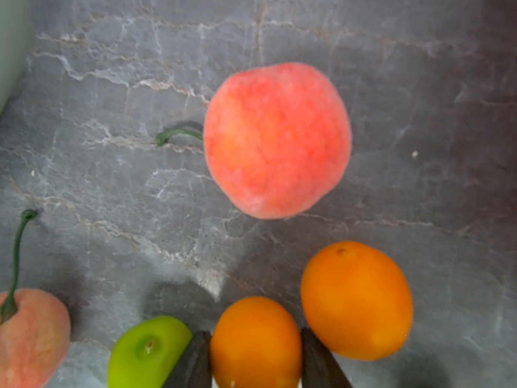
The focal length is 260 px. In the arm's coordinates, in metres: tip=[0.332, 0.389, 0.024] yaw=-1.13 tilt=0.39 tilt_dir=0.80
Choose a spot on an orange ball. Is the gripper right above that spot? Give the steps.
Orange ball: pixel (255, 368)
Where the gripper would land: (252, 342)
Error right in the picture ≈ 0.004 m
Error up in the picture ≈ 0.004 m
Picture right, in the arm's axes = (cos(yaw), sin(yaw)) = (cos(-1.13), sin(-1.13)) = (0.427, -0.904)
Picture up, in the arm's axes = (-sin(yaw), cos(yaw)) = (0.904, 0.427)
Move = error right × picture right + error up × picture up = 0.004 × (0.427, -0.904) + 0.004 × (0.904, 0.427) = (0.005, -0.002) m
Goal = tip + move = (0.332, 0.389) + (0.005, -0.002) = (0.337, 0.387) m
Length of the move = √(0.005² + (-0.002)²) = 0.005 m
Lined up (within 0.02 m)? 0.005 < 0.02, so yes
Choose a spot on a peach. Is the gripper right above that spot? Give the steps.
Peach: pixel (277, 140)
Where the gripper would land: (252, 342)
Error right in the picture ≈ 0.011 m
Error up in the picture ≈ 0.065 m
Picture right, in the arm's axes = (cos(yaw), sin(yaw)) = (cos(-1.13), sin(-1.13)) = (0.427, -0.904)
Picture up, in the arm's axes = (-sin(yaw), cos(yaw)) = (0.904, 0.427)
Move = error right × picture right + error up × picture up = 0.011 × (0.427, -0.904) + 0.065 × (0.904, 0.427) = (0.063, 0.018) m
Goal = tip + move = (0.332, 0.389) + (0.063, 0.018) = (0.395, 0.407) m
Length of the move = √(0.063² + 0.018²) = 0.066 m
Lined up (within 0.02 m)? 0.066 ≥ 0.02, so no
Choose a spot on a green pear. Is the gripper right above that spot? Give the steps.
Green pear: pixel (143, 360)
Where the gripper would land: (252, 342)
Error right in the picture ≈ -0.036 m
Error up in the picture ≈ -0.002 m
Picture right, in the arm's axes = (cos(yaw), sin(yaw)) = (cos(-1.13), sin(-1.13)) = (0.427, -0.904)
Picture up, in the arm's axes = (-sin(yaw), cos(yaw)) = (0.904, 0.427)
Move = error right × picture right + error up × picture up = -0.036 × (0.427, -0.904) + (-0.002) × (0.904, 0.427) = (-0.017, 0.032) m
Goal = tip + move = (0.332, 0.389) + (-0.017, 0.032) = (0.315, 0.421) m
Length of the move = √((-0.017)² + 0.032²) = 0.036 m
Lined up (within 0.02 m)? 0.036 ≥ 0.02, so no
